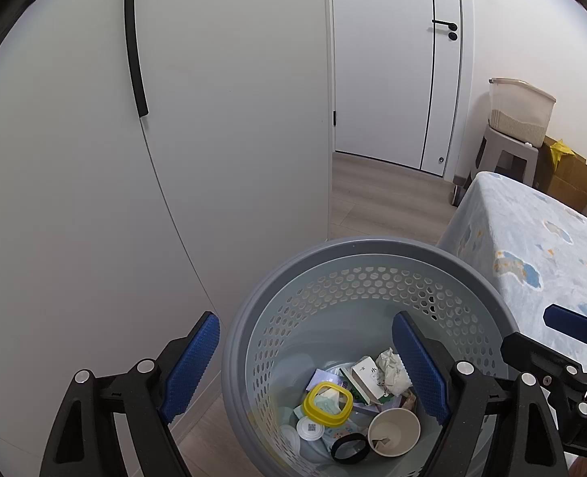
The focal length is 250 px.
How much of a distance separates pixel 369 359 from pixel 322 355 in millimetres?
75

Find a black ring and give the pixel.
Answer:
[349,448]

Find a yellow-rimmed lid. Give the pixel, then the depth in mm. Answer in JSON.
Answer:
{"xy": [327, 400], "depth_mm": 304}

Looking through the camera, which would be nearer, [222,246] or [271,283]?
[271,283]

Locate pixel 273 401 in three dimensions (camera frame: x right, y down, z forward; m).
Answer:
(-0.024, 0.173, 0.225)

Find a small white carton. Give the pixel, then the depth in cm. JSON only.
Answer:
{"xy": [363, 374], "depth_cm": 32.4}

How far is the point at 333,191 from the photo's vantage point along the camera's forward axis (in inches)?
50.25

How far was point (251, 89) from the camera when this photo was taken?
1.204 ft

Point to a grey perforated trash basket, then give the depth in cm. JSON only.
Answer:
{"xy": [264, 322], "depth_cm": 22.1}

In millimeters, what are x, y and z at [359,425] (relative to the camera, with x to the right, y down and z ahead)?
(94, 276, 282)

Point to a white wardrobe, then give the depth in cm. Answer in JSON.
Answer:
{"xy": [184, 141], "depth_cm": 30.4}

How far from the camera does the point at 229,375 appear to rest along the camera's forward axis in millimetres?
156

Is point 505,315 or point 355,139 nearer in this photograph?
point 505,315

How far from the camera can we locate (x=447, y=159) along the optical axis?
1270 mm

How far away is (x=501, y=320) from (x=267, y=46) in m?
0.522

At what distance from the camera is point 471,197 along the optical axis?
42.0 cm

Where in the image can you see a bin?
[518, 116]

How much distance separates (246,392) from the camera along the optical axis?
0.155 meters

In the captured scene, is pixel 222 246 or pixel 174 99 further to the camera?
pixel 222 246

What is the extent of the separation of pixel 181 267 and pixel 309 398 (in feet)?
0.912

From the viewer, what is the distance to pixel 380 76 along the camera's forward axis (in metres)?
1.203

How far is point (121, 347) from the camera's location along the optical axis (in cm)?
28.6

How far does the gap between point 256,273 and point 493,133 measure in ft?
3.847
